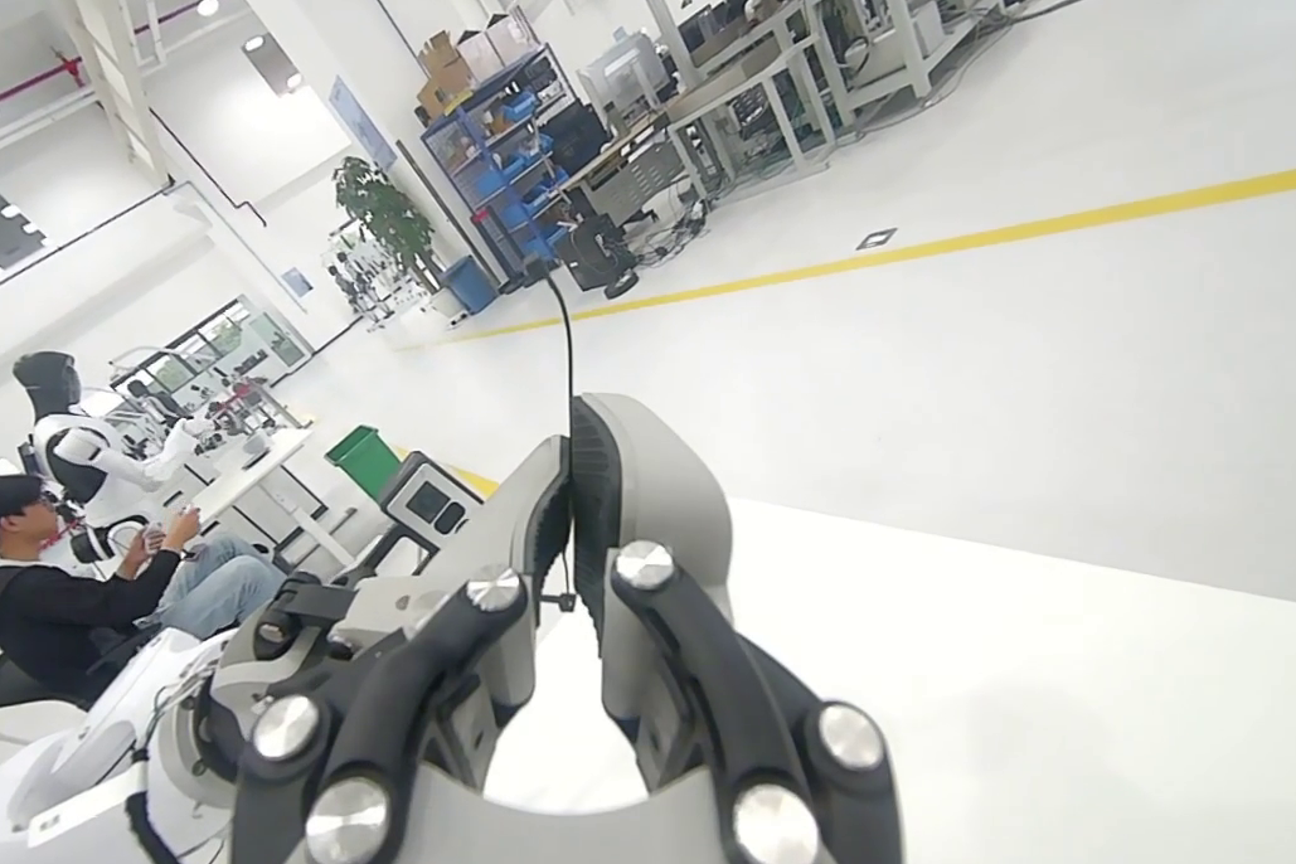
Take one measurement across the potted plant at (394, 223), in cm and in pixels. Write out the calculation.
True span ≈ 123.6 cm
Edges: (339, 168), (440, 269)
Span in pixels = √((440 - 339)² + (269 - 168)²) = 143 px
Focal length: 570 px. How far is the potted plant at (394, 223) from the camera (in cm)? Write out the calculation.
Distance from the camera = focal length × true span / span in pixels = 570 × 123.6 / 143 = 492.7 cm
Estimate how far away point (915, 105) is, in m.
3.114
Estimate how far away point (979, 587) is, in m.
0.354
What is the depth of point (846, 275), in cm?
216.3
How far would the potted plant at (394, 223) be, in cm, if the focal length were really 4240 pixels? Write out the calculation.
Distance from the camera = focal length × true span / span in pixels = 4240 × 123.6 / 143 = 3664.8 cm
